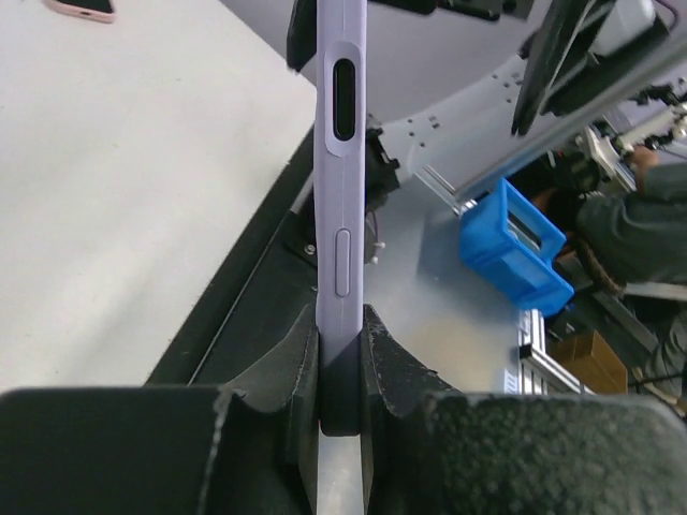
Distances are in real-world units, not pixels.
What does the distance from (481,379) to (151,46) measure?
0.696 m

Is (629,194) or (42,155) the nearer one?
(42,155)

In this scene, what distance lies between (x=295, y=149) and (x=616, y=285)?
68.10 inches

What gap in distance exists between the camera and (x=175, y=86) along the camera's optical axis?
1.823 feet

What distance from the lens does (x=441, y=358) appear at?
65.4 centimetres

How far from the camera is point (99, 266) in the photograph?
0.402 meters

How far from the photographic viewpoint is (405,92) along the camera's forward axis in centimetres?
78.4

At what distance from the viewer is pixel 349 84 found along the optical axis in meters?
0.104

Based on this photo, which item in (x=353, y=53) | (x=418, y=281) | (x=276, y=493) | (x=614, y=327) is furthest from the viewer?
(x=614, y=327)

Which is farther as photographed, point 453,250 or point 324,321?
point 453,250

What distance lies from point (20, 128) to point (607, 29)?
22.70 inches

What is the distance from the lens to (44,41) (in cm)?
46.5

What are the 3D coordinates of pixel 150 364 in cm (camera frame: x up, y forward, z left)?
(-9.4, 39.5, 18.4)

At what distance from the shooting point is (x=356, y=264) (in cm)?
11.2

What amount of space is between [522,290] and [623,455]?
0.859m

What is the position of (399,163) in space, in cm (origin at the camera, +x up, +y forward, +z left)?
(12.0, 50.3, -6.4)

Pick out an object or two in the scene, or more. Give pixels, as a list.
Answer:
- pink phone [81,9]

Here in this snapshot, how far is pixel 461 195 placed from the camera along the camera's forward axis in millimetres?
886
